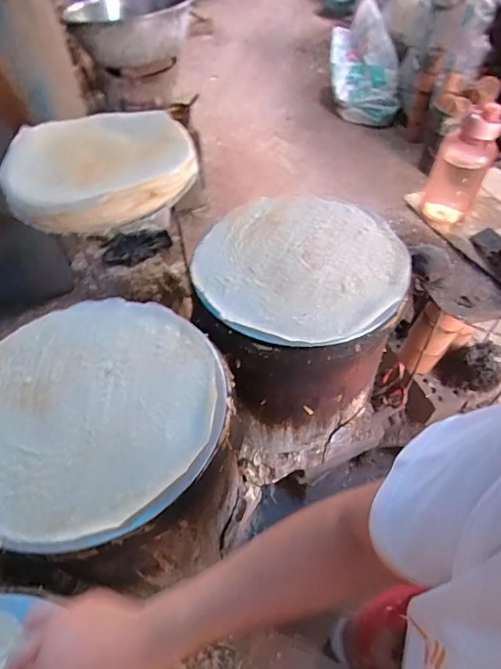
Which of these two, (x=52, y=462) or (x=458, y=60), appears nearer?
(x=52, y=462)

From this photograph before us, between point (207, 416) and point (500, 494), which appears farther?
point (207, 416)

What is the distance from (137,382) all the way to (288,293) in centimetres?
29.4

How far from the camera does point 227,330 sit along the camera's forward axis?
0.74 metres

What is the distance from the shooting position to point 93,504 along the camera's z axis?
51.5 centimetres

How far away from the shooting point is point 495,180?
1.14 metres

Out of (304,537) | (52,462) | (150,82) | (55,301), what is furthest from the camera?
(150,82)

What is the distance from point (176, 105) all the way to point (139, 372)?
6.741ft

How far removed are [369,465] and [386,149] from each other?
6.513ft

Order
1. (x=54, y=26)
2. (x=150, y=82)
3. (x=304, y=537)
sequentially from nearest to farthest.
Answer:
(x=304, y=537), (x=54, y=26), (x=150, y=82)

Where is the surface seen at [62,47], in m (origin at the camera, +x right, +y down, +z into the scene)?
(-0.677, -1.023, 1.755)

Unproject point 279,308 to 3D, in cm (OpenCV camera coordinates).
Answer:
(4.7, -4.0, 74.9)

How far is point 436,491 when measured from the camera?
0.25 metres

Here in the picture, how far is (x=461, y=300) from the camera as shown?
90.0cm

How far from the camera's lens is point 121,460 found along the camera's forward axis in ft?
1.81

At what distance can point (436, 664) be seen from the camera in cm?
24.9

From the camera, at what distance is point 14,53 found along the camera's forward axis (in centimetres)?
155.5

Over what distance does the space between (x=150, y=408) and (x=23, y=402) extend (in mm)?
176

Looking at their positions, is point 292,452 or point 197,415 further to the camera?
point 292,452

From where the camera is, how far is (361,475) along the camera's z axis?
1.40 meters

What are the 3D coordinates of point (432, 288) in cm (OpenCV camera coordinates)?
(37.1, -9.0, 92.8)

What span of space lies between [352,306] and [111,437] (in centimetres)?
42.2

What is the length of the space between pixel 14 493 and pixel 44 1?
174.5 centimetres
